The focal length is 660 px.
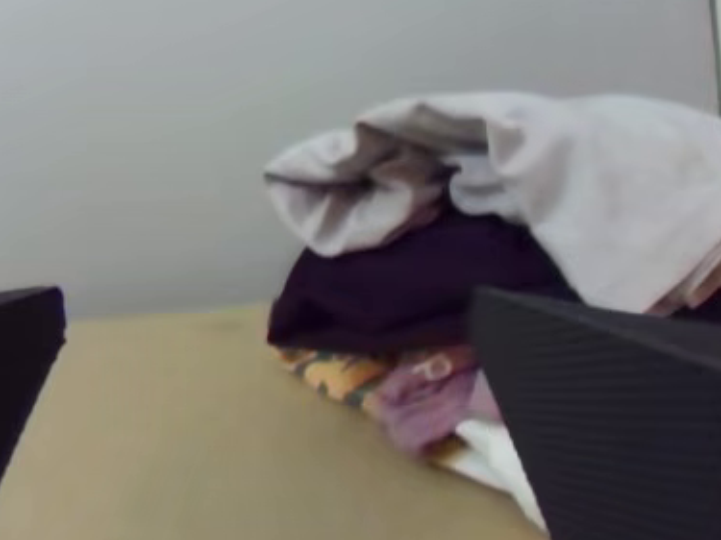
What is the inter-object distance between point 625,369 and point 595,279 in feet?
0.578

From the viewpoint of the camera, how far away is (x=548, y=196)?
260mm

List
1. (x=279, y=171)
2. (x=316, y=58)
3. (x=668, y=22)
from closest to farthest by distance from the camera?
(x=279, y=171), (x=316, y=58), (x=668, y=22)

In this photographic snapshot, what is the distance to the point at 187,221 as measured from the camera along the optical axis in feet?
1.958

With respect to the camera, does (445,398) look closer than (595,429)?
No

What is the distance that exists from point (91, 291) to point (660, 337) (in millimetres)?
600

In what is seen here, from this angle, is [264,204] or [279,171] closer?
[279,171]

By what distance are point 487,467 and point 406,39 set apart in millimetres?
422

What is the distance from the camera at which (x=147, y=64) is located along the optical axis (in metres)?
0.547

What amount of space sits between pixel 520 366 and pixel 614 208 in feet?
0.545

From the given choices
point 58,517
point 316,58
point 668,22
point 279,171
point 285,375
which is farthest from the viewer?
point 668,22

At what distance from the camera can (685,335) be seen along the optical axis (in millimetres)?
70

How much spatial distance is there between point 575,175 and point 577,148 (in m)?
0.011

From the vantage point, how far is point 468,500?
0.310m

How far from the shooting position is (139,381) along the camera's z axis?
45.0 centimetres

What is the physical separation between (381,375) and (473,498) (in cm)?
9.7

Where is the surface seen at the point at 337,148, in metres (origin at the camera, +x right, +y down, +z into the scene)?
(-0.012, -0.063, 0.343)

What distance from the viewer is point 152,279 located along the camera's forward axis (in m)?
0.606

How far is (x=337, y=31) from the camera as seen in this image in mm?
574

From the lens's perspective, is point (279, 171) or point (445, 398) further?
point (279, 171)

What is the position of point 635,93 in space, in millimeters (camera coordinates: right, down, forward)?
(305, -178, 661)

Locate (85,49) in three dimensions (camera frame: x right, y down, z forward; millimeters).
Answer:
(-245, -193, 530)

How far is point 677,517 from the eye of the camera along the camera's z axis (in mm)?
63
